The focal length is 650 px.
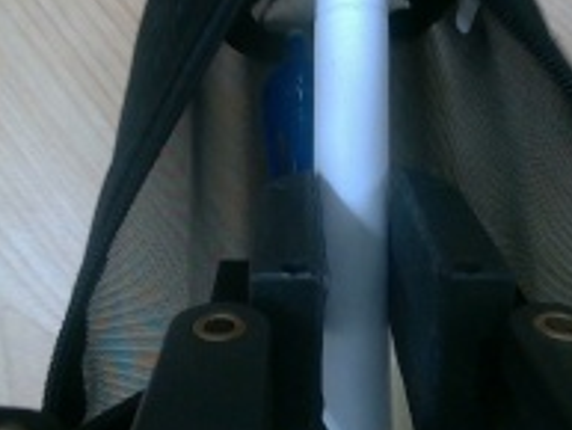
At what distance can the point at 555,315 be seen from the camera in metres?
0.074

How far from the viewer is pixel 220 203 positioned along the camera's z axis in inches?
6.96

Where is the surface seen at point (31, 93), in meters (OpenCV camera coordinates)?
(-0.076, -0.036, 0.191)

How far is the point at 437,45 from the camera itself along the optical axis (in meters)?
0.181

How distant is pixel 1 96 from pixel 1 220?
39mm

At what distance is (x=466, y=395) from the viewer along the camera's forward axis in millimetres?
78

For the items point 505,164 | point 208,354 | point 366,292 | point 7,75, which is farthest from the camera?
point 7,75

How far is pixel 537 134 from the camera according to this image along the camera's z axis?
172mm

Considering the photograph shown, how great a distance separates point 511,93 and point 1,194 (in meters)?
0.147

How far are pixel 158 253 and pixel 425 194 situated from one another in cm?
9.7

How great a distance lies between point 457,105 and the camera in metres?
0.177

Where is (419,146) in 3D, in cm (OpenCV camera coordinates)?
(3.6, -1.9, 17.6)

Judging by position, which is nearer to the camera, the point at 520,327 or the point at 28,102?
the point at 520,327

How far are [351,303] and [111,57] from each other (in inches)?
5.02

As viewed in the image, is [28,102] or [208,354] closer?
[208,354]

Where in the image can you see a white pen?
[354, 66]

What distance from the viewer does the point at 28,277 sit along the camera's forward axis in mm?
179

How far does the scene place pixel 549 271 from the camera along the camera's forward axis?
164 mm

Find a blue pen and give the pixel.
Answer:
[288, 123]
